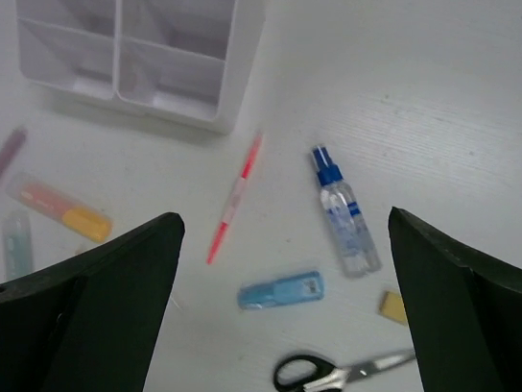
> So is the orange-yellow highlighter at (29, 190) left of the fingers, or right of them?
Left.
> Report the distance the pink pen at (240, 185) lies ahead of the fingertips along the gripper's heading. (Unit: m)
0.155 m.
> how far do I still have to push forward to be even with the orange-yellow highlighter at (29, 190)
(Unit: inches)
6.1 in.
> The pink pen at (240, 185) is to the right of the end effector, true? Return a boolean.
False
